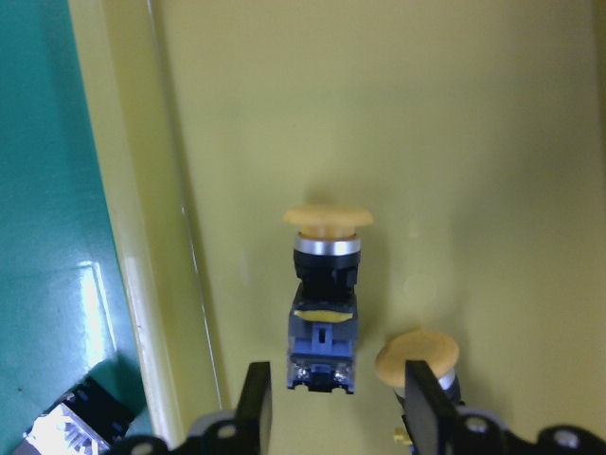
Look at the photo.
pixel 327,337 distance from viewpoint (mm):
174
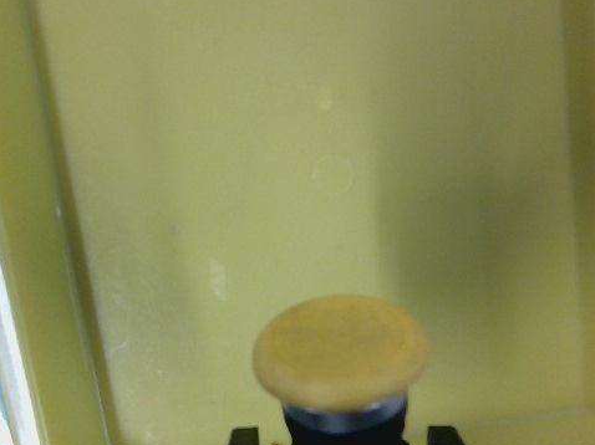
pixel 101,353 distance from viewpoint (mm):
234
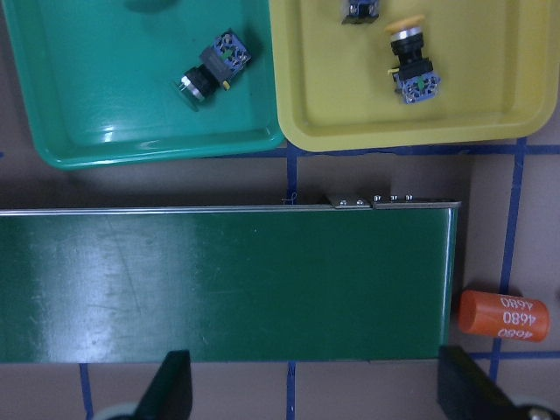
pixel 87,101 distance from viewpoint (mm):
404
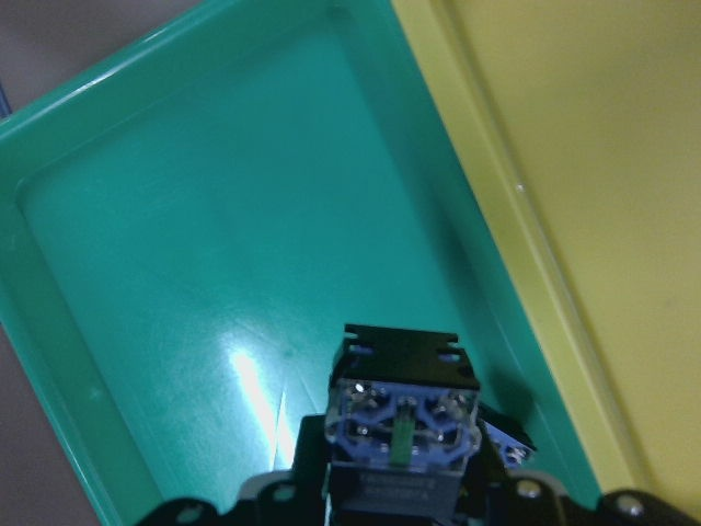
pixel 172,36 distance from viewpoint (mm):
245
